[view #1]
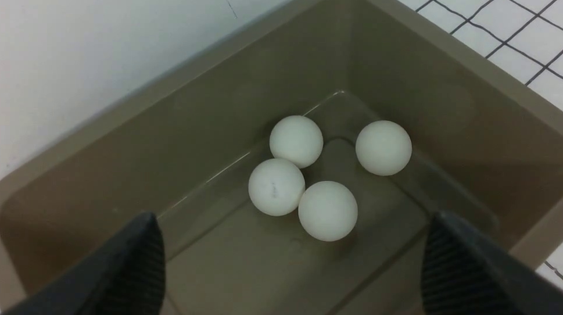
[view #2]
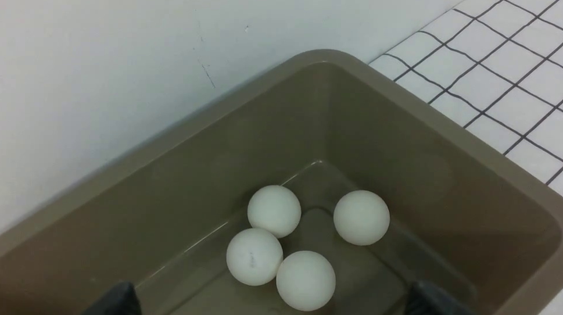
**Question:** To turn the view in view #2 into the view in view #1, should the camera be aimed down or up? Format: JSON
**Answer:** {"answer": "down"}

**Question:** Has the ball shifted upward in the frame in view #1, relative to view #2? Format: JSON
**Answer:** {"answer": "yes"}

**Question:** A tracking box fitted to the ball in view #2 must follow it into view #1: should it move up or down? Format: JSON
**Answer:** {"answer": "up"}

